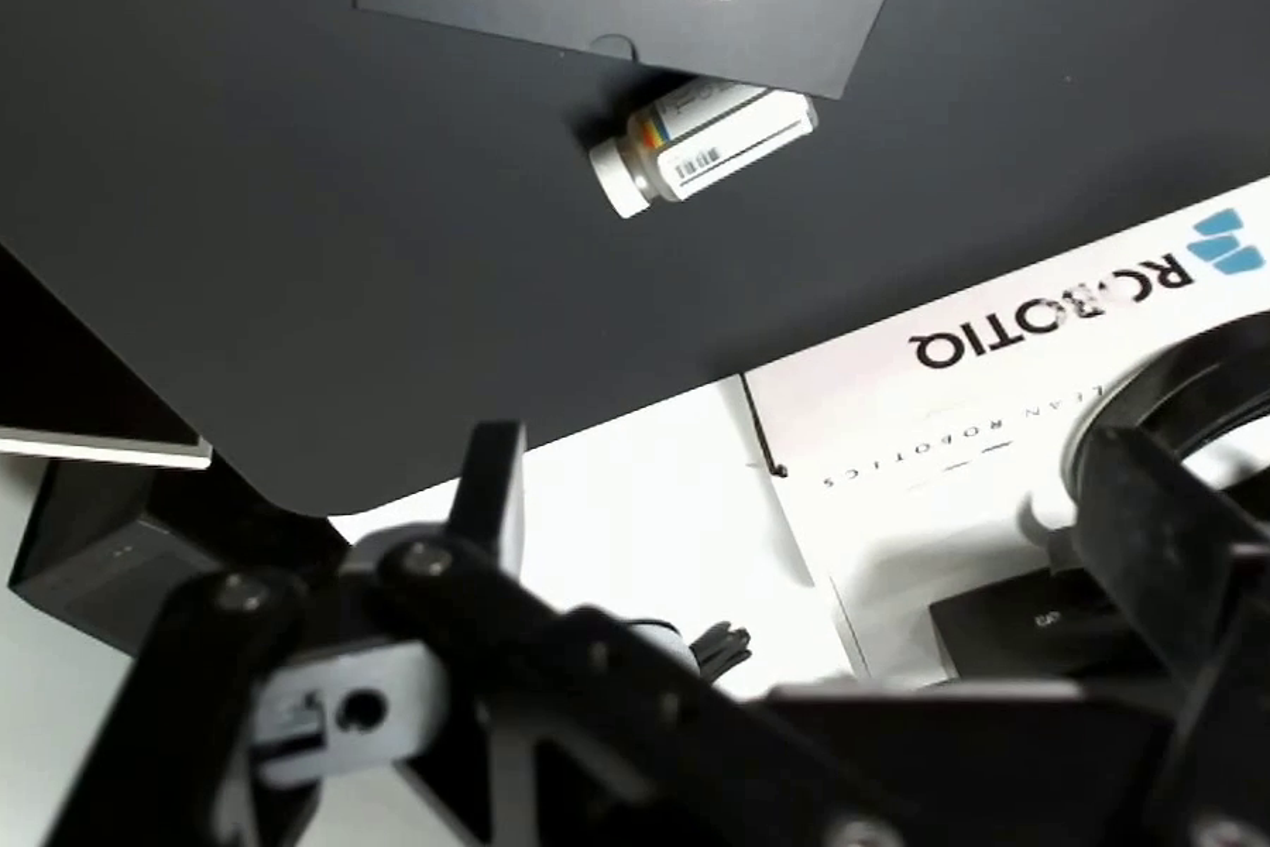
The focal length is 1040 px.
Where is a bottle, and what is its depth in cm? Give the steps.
Location: (718, 122)
Edge pixels: (677, 91), (723, 176)
Apparent span = √((723 - 677)² + (176 - 91)²) = 97 px
Physical span ≈ 4.8 cm
Depth = focal length · physical span / apparent span = 1040 · 4.8 / 97 = 51.5 cm
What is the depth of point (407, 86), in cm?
51.4
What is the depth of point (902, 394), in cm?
63.7
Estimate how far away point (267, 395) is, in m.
0.639
